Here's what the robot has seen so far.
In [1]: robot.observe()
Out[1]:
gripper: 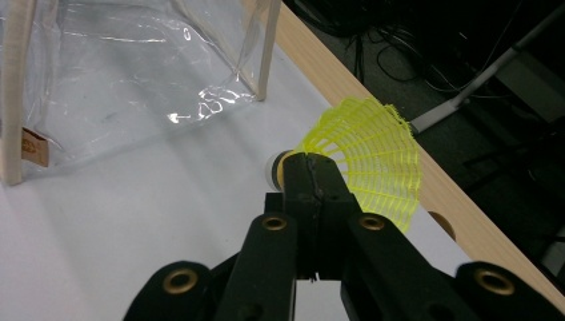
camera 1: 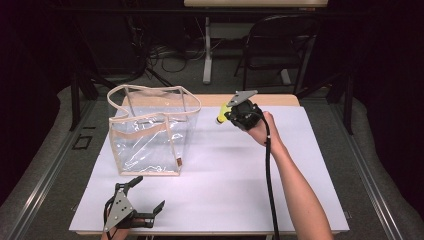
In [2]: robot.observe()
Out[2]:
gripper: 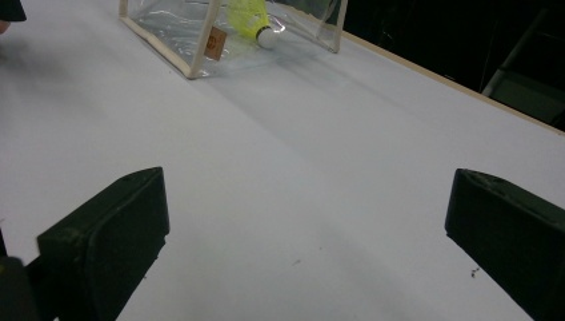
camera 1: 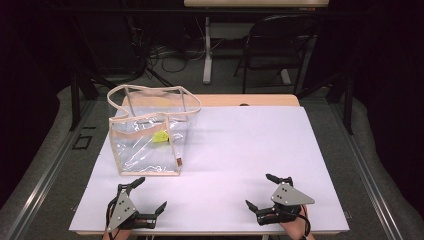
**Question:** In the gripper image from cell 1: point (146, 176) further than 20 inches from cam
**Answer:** Nope

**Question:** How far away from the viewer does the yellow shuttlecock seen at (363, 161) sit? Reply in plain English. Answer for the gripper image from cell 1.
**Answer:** Depth: 6.6 inches.

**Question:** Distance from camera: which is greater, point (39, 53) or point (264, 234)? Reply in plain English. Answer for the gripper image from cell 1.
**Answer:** My answer is point (39, 53).

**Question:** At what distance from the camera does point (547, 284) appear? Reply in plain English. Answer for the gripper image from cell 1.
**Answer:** Close to 13.4 inches.

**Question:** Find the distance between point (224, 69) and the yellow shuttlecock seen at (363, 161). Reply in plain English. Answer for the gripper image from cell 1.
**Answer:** My estimate is 9.6 inches.

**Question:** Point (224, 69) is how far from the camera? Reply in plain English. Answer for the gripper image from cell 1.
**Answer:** The camera is 13.9 inches from point (224, 69).

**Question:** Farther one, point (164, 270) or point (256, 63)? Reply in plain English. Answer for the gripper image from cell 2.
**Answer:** Point (256, 63) is farther.

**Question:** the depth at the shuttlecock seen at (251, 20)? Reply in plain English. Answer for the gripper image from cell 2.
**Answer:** Roughly 16.2 inches.

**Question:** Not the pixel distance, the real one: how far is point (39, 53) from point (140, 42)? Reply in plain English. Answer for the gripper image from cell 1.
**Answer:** It comes to 3.9 inches.

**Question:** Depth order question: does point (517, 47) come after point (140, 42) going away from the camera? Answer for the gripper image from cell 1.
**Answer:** Yep

